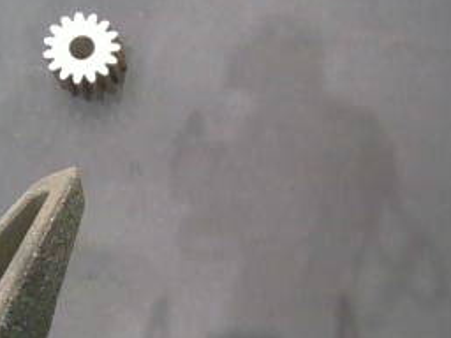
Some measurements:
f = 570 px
width of the gear @ (83, 53)	4.0 cm
camera-to-gear @ (83, 53) distance	32.9 cm
